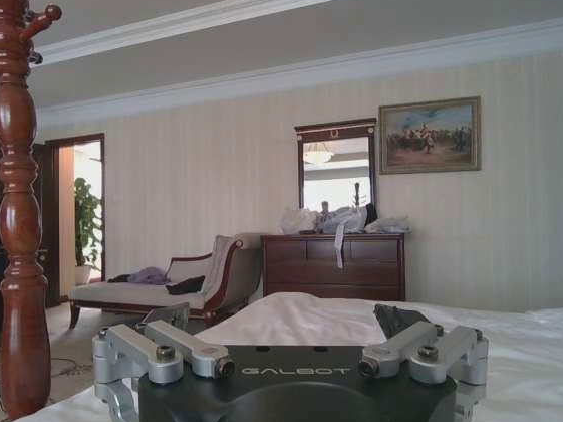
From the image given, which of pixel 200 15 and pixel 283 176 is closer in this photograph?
pixel 200 15

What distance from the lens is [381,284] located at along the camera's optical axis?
3072mm

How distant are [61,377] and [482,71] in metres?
3.928

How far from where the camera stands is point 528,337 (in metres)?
1.153

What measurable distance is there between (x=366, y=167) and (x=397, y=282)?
3.590 feet

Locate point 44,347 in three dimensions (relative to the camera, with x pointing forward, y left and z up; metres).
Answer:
(0.824, 0.518, -0.298)

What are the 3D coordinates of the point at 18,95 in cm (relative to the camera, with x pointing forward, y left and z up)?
(82.7, 57.1, 25.0)

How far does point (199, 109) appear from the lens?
4181 millimetres

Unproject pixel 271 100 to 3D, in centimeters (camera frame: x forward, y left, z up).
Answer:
(392.8, 10.1, 109.1)

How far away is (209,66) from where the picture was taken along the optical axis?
148.41 inches

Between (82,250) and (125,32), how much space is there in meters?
3.603

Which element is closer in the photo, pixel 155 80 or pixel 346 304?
pixel 346 304

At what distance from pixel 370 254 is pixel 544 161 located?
5.134 ft

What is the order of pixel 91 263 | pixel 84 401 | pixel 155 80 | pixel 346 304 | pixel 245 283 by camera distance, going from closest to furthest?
pixel 84 401 → pixel 346 304 → pixel 245 283 → pixel 155 80 → pixel 91 263

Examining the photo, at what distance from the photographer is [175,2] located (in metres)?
2.915

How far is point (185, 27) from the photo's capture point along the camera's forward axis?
3081 millimetres

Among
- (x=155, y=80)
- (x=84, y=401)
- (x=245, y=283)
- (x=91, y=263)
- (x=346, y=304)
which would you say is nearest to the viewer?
(x=84, y=401)

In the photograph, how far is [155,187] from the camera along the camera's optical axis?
4.323 metres

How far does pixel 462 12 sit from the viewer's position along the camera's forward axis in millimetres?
3003

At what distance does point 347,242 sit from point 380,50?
1774mm

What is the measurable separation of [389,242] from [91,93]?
3.617m

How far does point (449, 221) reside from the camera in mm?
3383
